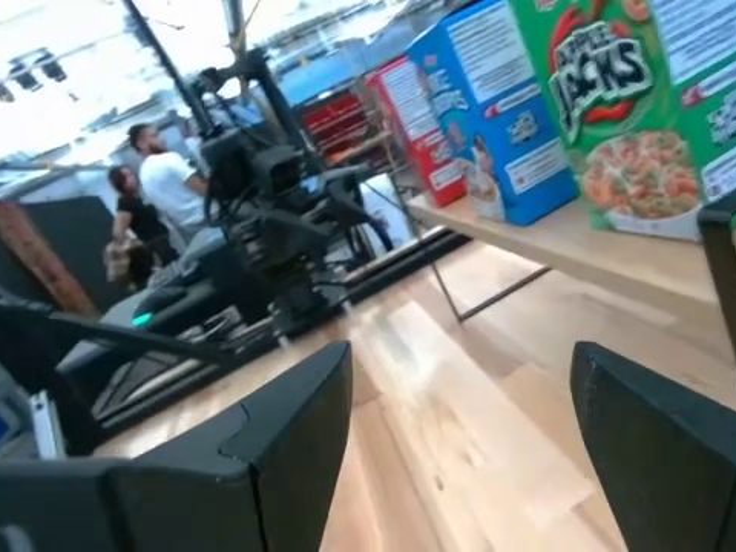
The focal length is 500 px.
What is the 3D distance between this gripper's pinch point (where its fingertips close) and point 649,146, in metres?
0.13

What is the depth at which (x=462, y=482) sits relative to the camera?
1.086ft

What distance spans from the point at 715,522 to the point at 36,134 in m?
5.05

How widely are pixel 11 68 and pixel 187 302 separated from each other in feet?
13.13

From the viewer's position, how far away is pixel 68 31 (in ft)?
13.41

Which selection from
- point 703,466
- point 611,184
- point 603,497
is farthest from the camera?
point 603,497

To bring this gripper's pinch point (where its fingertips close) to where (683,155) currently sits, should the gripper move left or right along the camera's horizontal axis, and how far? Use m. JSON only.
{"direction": "right", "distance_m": 0.088}

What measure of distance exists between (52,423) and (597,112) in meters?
0.79

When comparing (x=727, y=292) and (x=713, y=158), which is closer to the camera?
(x=727, y=292)

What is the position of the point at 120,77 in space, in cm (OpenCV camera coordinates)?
(-197.5, -159.5, 420.8)

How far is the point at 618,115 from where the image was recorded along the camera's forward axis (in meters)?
0.18

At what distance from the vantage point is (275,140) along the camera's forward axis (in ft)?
2.11

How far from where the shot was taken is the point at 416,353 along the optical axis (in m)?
0.52

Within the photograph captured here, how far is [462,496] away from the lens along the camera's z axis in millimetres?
322

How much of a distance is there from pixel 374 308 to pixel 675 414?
628 mm

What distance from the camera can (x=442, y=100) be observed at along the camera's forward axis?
0.30 meters

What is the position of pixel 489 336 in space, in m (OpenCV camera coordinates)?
(0.121, 0.060, 0.482)

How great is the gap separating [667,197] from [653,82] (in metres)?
0.04

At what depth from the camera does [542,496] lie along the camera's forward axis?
290 millimetres

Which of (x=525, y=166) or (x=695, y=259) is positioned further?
(x=525, y=166)

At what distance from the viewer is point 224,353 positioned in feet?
2.50

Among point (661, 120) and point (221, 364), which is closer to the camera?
point (661, 120)

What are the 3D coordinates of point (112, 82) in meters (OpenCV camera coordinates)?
(-2.033, -1.555, 4.206)

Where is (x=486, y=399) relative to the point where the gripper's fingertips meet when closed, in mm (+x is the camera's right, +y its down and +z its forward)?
(75, 81, 288)

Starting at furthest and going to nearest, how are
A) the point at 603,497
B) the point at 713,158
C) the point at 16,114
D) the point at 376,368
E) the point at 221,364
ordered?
the point at 16,114 → the point at 221,364 → the point at 376,368 → the point at 603,497 → the point at 713,158

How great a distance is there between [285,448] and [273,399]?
11 mm

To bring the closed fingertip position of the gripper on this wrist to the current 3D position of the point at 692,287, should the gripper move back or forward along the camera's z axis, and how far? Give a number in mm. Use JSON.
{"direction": "forward", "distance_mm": 48}
